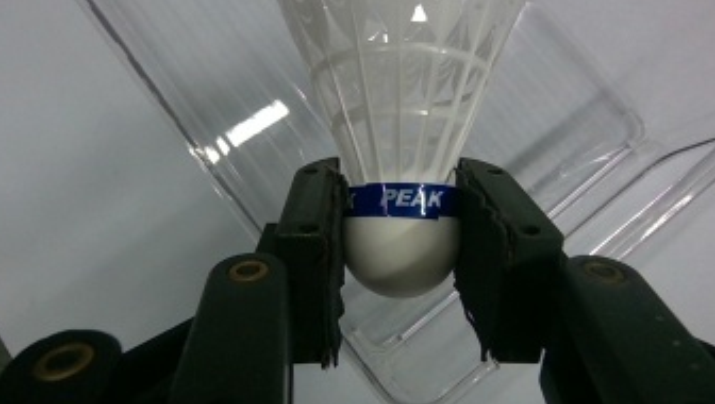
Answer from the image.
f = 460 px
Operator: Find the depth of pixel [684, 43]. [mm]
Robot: Roughly 205 millimeters
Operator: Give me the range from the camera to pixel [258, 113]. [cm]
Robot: Roughly 18.4 centimeters
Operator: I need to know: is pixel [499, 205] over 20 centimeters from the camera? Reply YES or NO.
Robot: NO
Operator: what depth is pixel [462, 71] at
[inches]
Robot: Roughly 3.2 inches
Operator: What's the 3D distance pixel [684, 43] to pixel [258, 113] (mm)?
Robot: Roughly 192 millimeters
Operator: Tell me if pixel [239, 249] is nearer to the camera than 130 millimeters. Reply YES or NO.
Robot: NO
